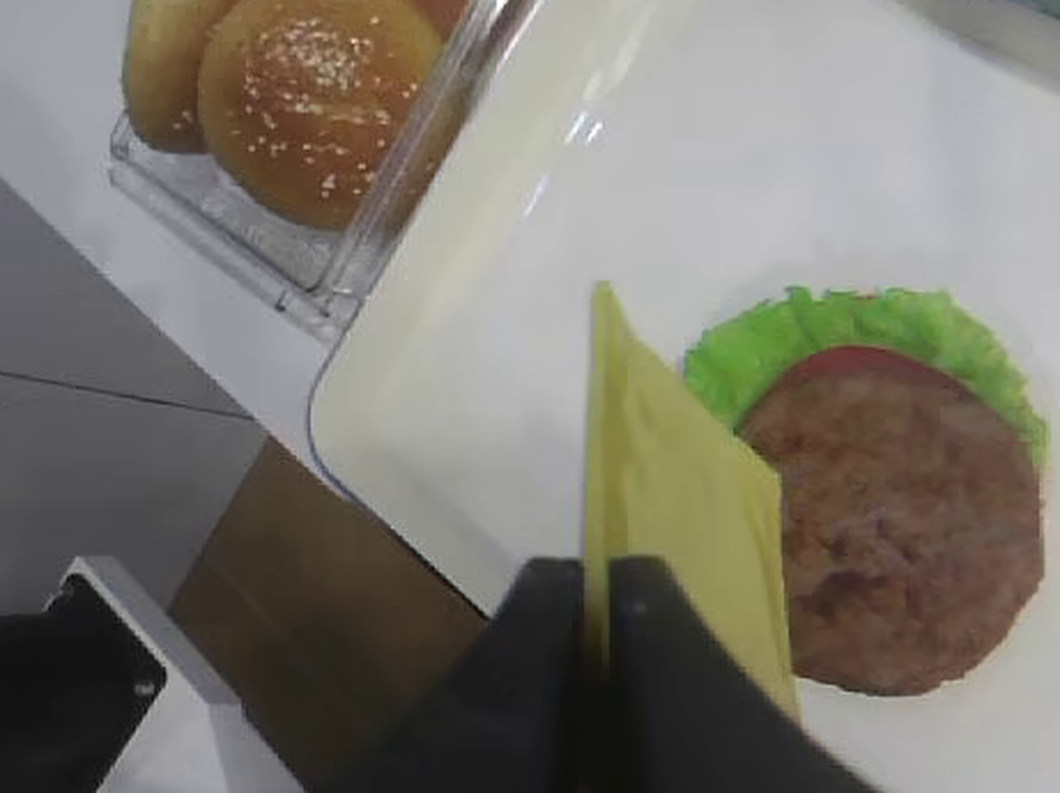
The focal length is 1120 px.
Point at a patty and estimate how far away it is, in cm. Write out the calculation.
Position in the image: (916, 561)
Edges: (865, 351), (942, 684)
Apparent size = √((942 - 865)² + (684 - 351)²) = 342 px
Physical size ≈ 9.3 cm
Distance = focal length · physical size / apparent size = 1120 · 9.3 / 342 = 30.5 cm
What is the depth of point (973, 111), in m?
0.35
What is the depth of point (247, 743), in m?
0.55
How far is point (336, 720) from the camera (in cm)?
150.6
